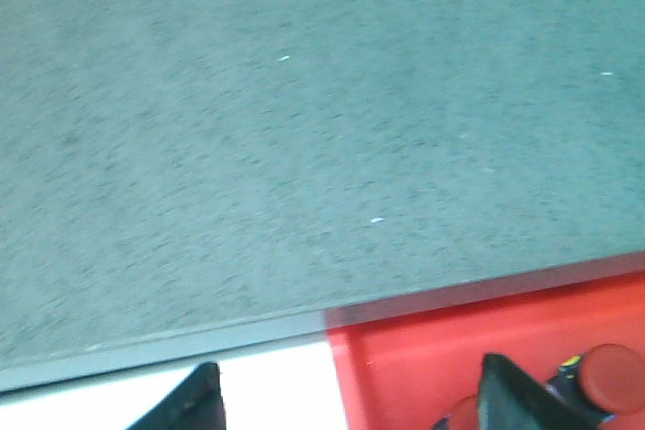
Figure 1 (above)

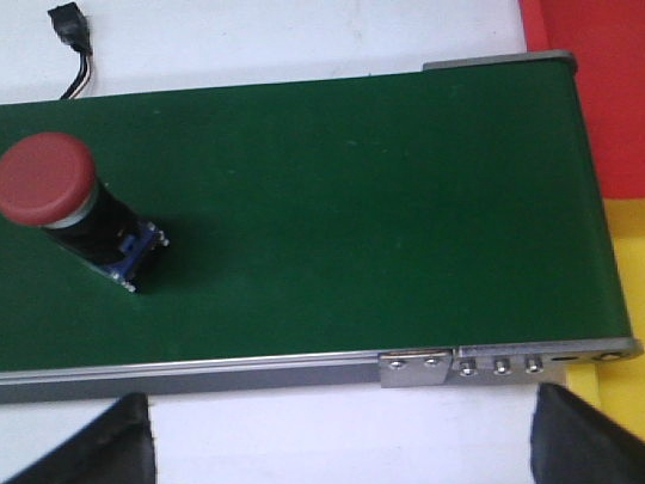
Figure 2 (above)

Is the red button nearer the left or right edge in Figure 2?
left
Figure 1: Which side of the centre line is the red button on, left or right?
right
